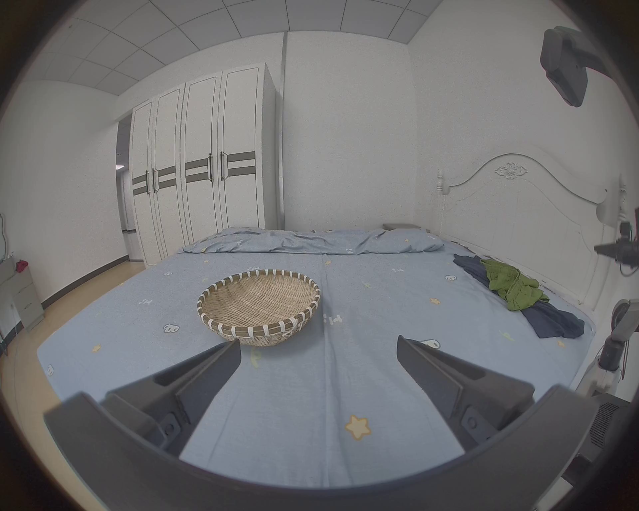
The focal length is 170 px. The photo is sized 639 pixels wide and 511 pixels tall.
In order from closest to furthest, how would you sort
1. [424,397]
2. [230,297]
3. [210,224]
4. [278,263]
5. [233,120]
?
[424,397] < [230,297] < [278,263] < [233,120] < [210,224]

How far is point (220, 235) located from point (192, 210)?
0.544 metres

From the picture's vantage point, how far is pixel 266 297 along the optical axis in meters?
0.476

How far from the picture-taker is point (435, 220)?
1.394 meters

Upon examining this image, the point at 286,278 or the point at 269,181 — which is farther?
the point at 269,181

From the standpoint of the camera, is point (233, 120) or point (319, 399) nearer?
point (319, 399)

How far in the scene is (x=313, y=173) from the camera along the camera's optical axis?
1.744m

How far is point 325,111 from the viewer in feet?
4.985

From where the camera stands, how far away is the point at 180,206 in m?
1.293

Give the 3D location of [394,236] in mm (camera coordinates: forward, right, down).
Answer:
(1003, 458, -119)

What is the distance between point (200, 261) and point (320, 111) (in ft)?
6.057

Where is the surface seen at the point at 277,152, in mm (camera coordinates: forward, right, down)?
(1631, -444, -1093)

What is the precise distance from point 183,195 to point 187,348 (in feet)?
5.088

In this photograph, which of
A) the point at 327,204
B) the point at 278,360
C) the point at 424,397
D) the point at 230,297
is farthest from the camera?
the point at 327,204

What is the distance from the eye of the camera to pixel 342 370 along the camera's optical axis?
27.1cm

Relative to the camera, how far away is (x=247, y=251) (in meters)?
0.904

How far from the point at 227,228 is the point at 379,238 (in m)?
1.189

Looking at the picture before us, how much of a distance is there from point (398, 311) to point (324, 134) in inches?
73.58

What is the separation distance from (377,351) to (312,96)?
2.233 m

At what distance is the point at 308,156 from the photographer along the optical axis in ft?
5.524

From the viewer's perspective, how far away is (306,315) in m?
0.316

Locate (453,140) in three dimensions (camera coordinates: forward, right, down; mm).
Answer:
(1028, 1108, -947)

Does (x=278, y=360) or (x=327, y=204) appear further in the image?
(x=327, y=204)
